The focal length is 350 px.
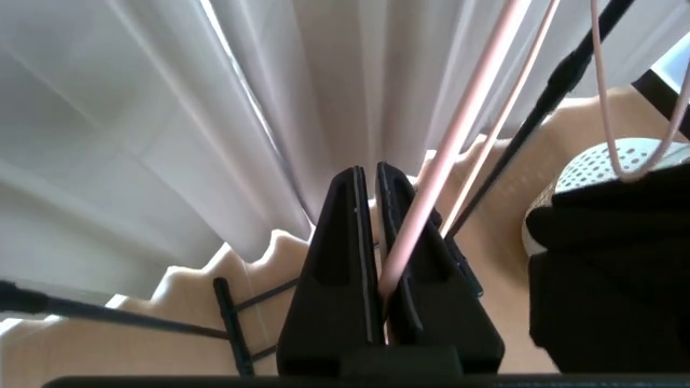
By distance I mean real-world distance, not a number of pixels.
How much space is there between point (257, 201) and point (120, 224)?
346 mm

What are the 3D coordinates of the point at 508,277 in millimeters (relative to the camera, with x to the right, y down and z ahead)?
(533, 269, 1125)

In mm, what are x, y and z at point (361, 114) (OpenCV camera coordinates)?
(47, -186, 833)

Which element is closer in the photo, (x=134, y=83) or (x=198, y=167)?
(x=134, y=83)

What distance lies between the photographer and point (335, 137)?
90.3cm

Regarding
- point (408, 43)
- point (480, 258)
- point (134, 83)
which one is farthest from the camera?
point (480, 258)

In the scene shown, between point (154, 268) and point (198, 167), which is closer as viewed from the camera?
point (198, 167)

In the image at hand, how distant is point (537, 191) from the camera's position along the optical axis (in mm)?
1250

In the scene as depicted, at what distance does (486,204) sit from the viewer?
124.5 centimetres

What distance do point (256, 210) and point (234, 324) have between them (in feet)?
1.231

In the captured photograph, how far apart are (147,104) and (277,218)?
613 mm

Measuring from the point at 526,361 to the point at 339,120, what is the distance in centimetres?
86.3

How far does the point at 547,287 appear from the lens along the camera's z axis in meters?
0.379

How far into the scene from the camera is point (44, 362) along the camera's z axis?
1110mm

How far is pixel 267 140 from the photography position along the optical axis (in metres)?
0.724

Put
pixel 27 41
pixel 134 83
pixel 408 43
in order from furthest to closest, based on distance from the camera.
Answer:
pixel 408 43 > pixel 134 83 > pixel 27 41

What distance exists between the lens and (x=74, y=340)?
1135 millimetres

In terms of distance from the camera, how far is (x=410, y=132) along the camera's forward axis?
3.275 ft

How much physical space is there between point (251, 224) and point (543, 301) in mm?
854

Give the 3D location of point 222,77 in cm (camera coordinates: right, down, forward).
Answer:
(-19.0, -18.6, 56.2)

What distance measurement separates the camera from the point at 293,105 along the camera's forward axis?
27.60 inches

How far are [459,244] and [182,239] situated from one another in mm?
868

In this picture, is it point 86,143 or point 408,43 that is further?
point 408,43
